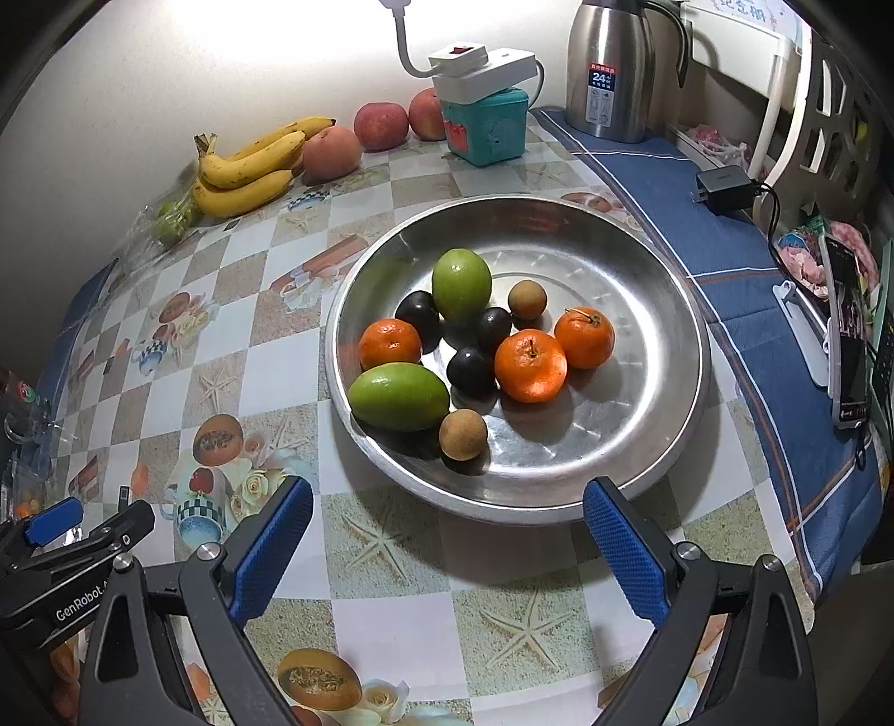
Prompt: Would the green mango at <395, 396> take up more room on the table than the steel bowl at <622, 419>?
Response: no

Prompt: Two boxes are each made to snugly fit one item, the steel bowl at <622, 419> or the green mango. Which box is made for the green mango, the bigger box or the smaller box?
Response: the smaller box

